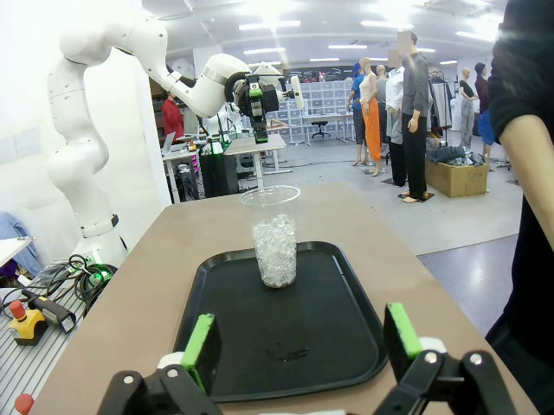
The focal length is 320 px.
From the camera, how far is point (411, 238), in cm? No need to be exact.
243 cm, roughly.

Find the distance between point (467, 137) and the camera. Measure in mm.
Its depth is about 4686 mm.

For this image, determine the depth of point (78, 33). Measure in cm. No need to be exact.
Around 57 cm.

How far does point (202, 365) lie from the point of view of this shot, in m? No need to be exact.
The depth is 0.11 m.

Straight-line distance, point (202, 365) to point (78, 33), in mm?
approx 818 mm

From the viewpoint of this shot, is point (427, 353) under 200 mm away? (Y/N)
Y

